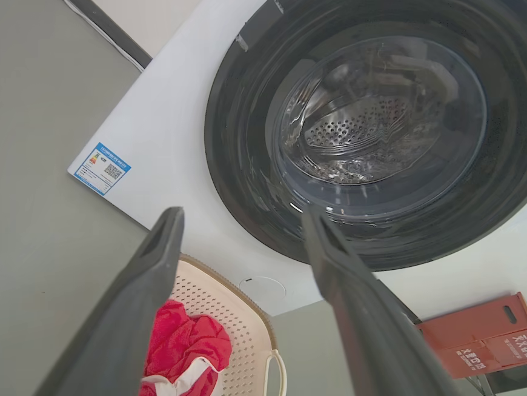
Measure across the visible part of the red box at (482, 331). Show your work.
Physical span ≈ 23.2 cm
Opposite edges: (474, 305), (495, 371)
Apparent span = sqrt((495 - 474)^2 + (371 - 305)^2) = 69 px
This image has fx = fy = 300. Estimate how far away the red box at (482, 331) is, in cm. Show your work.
Distance from the camera = focal length * physical span / apparent span = 300 * 23.2 / 69 = 100.9 cm
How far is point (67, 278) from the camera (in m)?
0.47
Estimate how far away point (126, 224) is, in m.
0.60
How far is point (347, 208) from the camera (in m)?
0.51
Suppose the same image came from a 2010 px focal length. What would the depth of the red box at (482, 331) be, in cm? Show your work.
Distance from the camera = focal length * physical span / apparent span = 2010 * 23.2 / 69 = 675.8 cm
